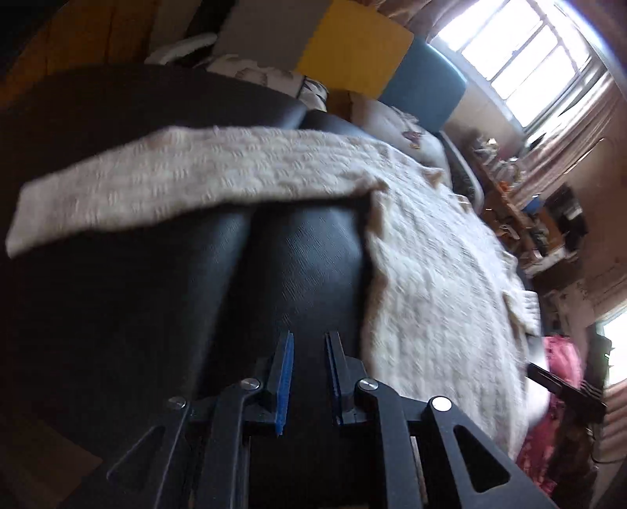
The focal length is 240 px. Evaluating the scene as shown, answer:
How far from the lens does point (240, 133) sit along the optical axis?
220mm

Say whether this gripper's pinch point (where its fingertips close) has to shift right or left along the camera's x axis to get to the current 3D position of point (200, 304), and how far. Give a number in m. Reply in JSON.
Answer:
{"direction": "left", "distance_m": 0.072}

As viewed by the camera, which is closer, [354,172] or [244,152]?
[244,152]

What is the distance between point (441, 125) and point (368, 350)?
49.34 inches

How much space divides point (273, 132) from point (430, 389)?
0.32 metres

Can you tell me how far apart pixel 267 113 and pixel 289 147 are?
0.13 meters

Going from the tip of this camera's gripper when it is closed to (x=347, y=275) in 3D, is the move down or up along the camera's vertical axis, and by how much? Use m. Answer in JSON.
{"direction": "up", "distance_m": 0.032}

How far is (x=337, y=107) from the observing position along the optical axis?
0.87 m

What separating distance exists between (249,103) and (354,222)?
0.877ft

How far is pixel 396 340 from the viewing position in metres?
0.19

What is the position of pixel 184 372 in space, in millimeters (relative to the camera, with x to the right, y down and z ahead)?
(-77, 62, 125)

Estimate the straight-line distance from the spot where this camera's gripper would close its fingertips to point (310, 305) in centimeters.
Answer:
5.0

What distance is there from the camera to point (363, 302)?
196 millimetres

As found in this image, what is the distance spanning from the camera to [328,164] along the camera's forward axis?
25.3 cm

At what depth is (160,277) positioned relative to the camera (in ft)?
0.47

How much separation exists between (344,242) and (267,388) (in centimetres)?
16.6

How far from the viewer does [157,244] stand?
0.15 metres

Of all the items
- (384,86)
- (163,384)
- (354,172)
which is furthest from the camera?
(384,86)

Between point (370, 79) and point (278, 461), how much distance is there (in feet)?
3.87

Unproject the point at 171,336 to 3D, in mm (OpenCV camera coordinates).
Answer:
(-88, 41, 131)

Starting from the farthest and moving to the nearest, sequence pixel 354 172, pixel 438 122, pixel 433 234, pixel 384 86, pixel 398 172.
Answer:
pixel 438 122
pixel 384 86
pixel 398 172
pixel 433 234
pixel 354 172

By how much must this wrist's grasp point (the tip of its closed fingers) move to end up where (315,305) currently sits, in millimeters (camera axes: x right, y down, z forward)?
(5, -9, 51)

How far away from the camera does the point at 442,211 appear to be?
36.0 centimetres

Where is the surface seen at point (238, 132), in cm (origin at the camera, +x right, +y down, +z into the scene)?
(-7.5, -14.9, 21.9)

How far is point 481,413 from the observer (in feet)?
0.65

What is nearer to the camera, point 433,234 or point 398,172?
point 433,234

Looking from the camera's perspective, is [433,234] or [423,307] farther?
[433,234]
